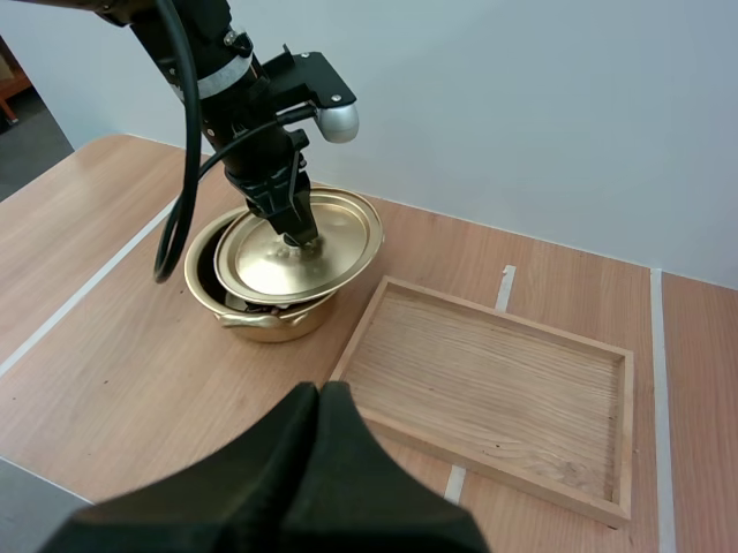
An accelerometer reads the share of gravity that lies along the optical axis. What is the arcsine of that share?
Roughly 49°
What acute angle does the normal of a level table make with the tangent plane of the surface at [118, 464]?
Roughly 90°
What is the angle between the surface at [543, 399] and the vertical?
Roughly 90°
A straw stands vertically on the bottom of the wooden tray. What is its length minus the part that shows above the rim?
Roughly 0.016 m
